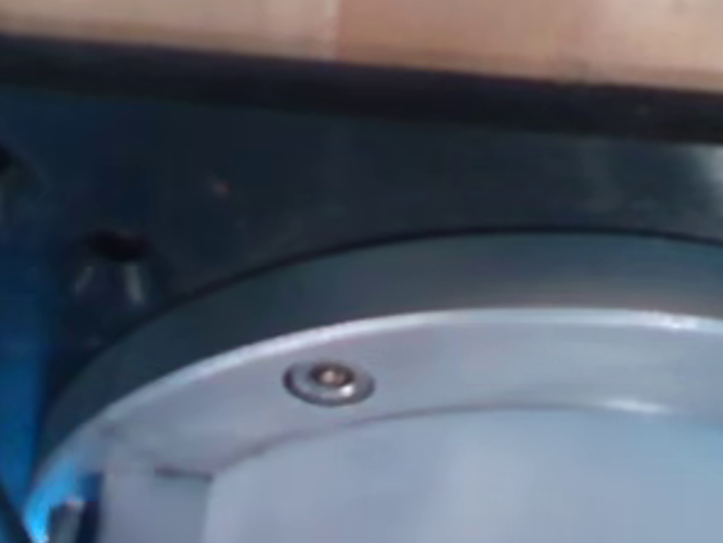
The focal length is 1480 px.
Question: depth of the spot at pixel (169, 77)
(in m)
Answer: From the lens, the spot at pixel (169, 77) is about 0.129 meters away.

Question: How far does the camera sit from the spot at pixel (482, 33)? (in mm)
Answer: The spot at pixel (482, 33) has a depth from the camera of 127 millimeters.

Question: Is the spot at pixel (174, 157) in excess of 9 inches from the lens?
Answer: No

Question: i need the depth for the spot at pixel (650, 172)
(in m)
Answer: The spot at pixel (650, 172) appears at a camera distance of 0.131 meters.

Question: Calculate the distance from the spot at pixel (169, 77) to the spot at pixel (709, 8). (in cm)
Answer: The straight-line distance between the spot at pixel (169, 77) and the spot at pixel (709, 8) is 4.6 centimeters.

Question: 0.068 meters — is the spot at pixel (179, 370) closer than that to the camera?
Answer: No

